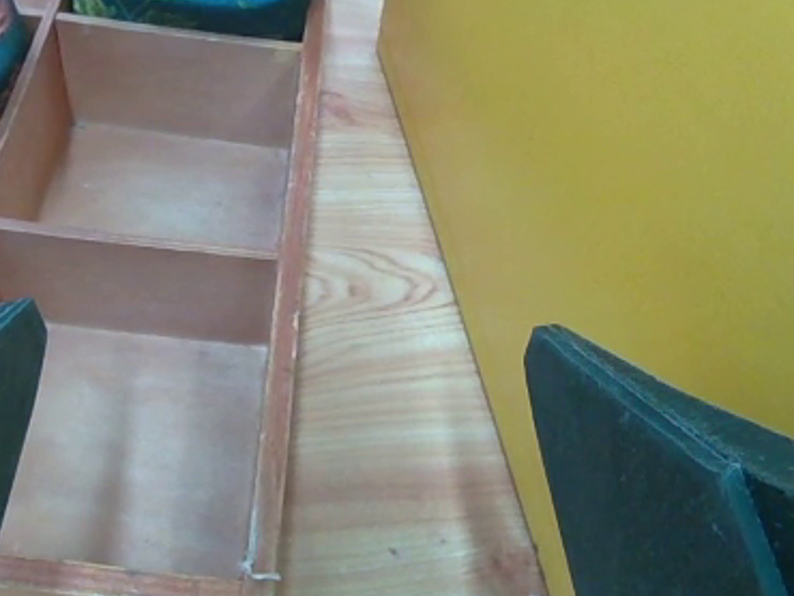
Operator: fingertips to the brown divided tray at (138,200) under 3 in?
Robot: No.
